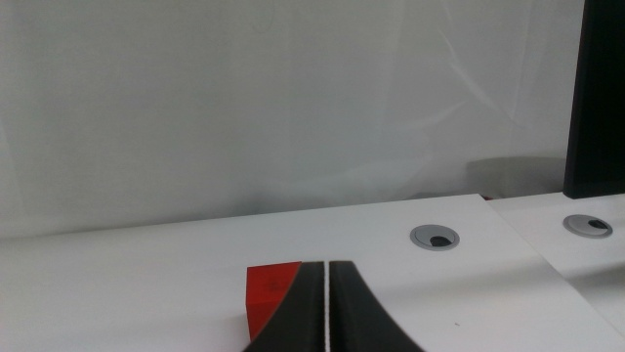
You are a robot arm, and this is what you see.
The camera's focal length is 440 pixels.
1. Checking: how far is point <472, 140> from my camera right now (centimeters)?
64.0 cm.
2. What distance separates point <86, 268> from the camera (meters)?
0.496 m.
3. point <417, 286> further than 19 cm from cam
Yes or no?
Yes.
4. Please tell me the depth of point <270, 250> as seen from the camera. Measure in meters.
0.514 m.
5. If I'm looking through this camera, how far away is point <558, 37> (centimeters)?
60.0 cm.
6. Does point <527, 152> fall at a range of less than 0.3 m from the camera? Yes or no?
No.
